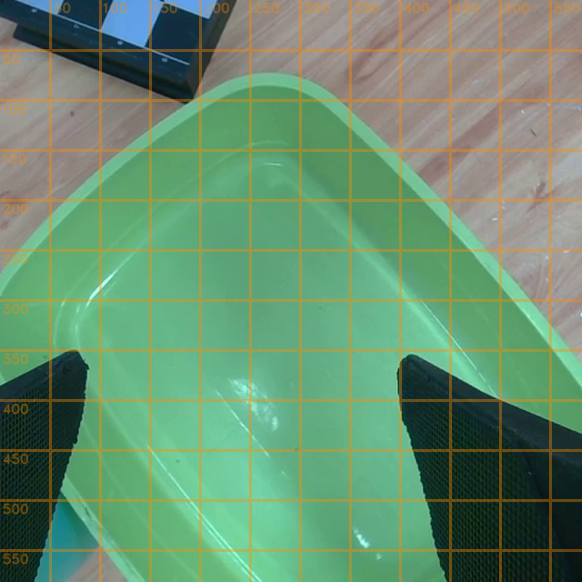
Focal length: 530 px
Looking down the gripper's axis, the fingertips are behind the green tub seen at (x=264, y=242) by 0.200 m.
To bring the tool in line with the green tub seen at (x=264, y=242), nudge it right.
